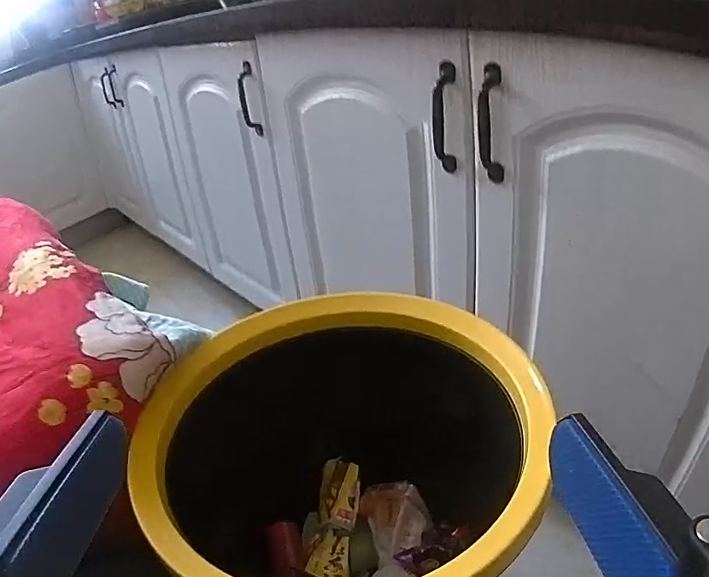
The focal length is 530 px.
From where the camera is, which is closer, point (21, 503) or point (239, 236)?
point (21, 503)

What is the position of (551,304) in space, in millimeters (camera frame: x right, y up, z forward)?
(222, -19, 563)

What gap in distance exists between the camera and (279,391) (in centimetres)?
43.4

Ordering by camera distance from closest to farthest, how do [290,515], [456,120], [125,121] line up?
[290,515] → [456,120] → [125,121]

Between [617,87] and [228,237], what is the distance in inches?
36.00

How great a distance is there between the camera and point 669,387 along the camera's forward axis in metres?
0.48

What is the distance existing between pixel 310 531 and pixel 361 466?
7.9 centimetres

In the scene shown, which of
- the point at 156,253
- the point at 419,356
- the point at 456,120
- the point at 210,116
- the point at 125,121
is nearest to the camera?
the point at 419,356

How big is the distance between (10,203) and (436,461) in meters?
0.59

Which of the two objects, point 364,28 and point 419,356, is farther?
point 364,28

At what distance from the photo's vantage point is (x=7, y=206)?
0.55 m

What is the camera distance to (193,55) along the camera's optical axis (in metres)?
0.90

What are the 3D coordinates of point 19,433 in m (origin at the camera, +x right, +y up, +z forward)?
(-0.202, -0.090, 0.261)

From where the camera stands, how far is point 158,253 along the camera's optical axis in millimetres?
1621

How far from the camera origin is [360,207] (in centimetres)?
74.3

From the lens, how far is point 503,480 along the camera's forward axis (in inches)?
13.41

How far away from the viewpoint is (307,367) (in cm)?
43.6

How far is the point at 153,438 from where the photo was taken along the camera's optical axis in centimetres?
32.1

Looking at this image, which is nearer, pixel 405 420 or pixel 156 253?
pixel 405 420

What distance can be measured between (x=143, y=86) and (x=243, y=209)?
0.46 metres

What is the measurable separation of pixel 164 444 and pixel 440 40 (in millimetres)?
465

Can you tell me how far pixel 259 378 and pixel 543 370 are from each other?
1.212 feet

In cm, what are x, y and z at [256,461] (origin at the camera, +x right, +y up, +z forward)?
(-8.5, -15.2, 43.8)
